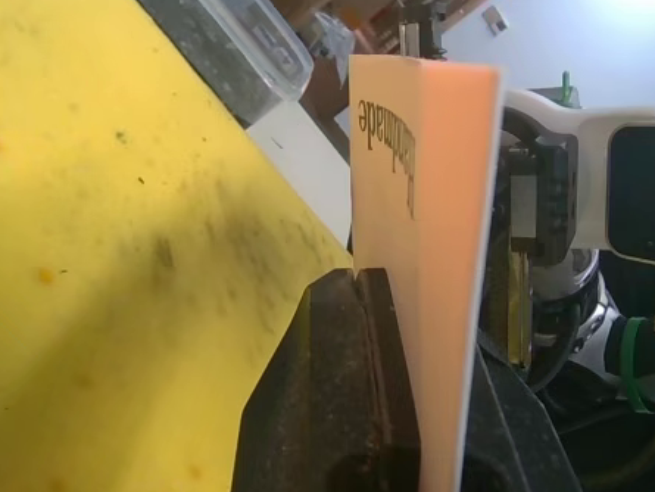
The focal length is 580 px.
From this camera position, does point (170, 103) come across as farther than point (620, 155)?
Yes

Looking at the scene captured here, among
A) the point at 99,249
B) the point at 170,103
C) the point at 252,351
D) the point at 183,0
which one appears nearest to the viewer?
the point at 99,249

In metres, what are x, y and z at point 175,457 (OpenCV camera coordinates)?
(-0.049, 0.068, 0.185)

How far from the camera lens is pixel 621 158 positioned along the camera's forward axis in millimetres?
169

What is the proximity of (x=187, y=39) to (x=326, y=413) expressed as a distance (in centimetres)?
38.0

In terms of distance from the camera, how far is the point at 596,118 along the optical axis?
0.177m

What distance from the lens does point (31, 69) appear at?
23.2 cm

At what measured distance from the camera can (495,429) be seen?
6.2 centimetres

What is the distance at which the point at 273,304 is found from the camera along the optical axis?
0.292 m

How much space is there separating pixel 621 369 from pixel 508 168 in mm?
217

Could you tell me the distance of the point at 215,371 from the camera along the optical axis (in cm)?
22.6

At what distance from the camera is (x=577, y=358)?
349mm

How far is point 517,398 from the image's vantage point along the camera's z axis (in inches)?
2.66

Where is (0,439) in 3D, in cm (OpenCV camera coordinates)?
(-8.1, 4.8, 14.2)

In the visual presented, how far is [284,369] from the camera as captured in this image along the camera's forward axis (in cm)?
6.9

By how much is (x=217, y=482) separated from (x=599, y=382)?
9.88 inches

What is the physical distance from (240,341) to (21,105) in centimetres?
12.8

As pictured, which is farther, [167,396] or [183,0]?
[183,0]

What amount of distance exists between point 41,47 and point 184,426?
0.569ft

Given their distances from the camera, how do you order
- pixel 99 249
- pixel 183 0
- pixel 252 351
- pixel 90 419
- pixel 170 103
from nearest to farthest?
pixel 90 419, pixel 99 249, pixel 252 351, pixel 170 103, pixel 183 0

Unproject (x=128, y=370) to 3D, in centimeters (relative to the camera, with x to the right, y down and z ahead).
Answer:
(-6.5, 4.1, 18.9)

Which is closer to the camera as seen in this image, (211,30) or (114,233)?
(114,233)

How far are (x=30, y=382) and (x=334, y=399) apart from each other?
12.8 cm
